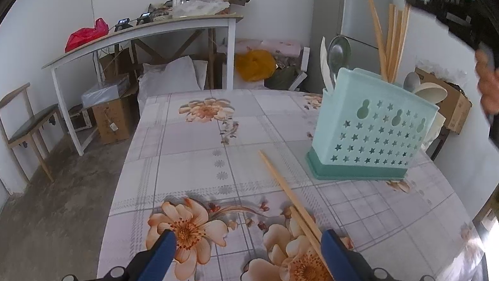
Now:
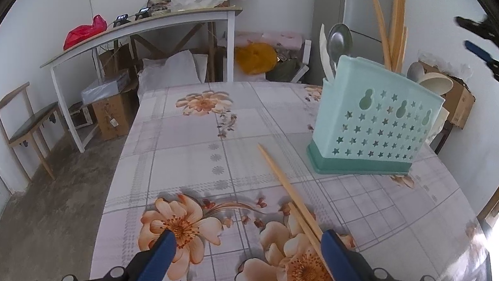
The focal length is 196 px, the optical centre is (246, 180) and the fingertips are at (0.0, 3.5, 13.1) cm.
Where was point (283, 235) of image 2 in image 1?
[285, 237]
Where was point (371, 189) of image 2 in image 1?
[368, 194]
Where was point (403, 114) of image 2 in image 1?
[398, 122]
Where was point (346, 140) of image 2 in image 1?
[344, 147]
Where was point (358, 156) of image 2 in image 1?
[356, 163]
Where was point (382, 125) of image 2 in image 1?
[378, 133]
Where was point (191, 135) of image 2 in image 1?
[195, 141]
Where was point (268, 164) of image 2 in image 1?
[270, 170]
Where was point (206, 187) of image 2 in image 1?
[211, 191]
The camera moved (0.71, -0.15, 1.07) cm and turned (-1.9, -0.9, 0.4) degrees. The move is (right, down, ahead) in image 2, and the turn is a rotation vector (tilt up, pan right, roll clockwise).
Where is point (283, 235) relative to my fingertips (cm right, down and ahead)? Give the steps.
In image 1: (285, 237)
Lens distortion: small
With the camera's turn undone = (285, 237) rotated by (1.9, 0.9, -0.4) degrees = (288, 230)
Parallax in x = 288 - 283 = 5 px, too small to triangulate
Depth ≈ 17.1 cm
Right of the camera ≈ 3.4 cm
Down from the camera ≈ 5.0 cm
Offset = (right, down, depth) - fingertips = (3.4, 5.0, 17.1) - (0.0, 3.5, 13.1) = (3.4, 1.5, 4.0) cm
Would closing now pinch that exact spot? no
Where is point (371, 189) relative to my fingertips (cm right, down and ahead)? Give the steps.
In image 1: (368, 194)
Lens distortion: too large to triangulate
Depth ≈ 21.4 cm
Right of the camera ≈ 16.0 cm
Down from the camera ≈ 1.2 cm
Offset = (right, down, depth) - fingertips = (16.0, 1.2, 21.4) - (0.0, 3.5, 13.1) = (16.0, -2.3, 8.3) cm
Would closing now pinch that exact spot? no
